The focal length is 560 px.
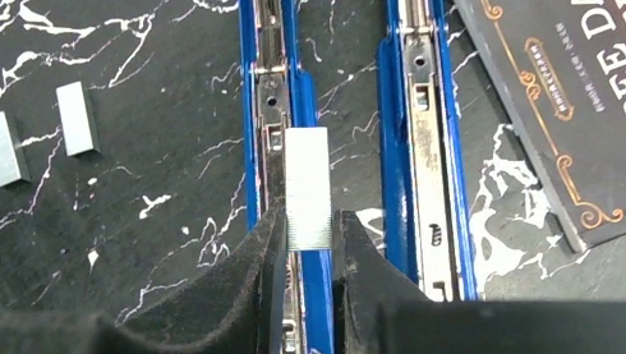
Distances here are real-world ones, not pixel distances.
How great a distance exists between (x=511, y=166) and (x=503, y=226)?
0.027m

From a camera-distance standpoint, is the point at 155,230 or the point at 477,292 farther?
the point at 155,230

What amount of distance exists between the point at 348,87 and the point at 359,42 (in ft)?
0.075

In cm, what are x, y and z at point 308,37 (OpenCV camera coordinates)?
(-0.2, -6.6, 26.1)

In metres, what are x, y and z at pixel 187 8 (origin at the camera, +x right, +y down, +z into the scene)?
(-0.061, -0.083, 0.271)

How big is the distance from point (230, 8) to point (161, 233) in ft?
0.367

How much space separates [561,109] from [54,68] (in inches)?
9.32

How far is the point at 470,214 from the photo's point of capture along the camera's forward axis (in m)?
0.236

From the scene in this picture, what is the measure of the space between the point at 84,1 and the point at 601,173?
0.255m

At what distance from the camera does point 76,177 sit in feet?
0.849

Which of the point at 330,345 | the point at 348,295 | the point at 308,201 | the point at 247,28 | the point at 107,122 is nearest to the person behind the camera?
the point at 348,295

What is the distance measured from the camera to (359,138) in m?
0.248

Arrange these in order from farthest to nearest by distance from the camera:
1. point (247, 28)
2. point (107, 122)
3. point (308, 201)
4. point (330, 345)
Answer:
point (107, 122) > point (247, 28) > point (330, 345) > point (308, 201)

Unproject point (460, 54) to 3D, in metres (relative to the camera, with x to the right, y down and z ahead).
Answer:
(0.068, -0.057, 0.251)

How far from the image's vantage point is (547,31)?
0.775 feet

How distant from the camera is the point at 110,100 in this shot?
0.870 feet

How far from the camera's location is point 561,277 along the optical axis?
22.6 cm

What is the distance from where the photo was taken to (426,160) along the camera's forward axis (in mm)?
216

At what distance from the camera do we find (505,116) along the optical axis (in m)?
0.243

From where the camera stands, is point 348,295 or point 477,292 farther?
point 477,292

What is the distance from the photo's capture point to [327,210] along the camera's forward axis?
0.486 feet

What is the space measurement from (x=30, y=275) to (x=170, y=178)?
7.5cm

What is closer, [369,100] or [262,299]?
[262,299]
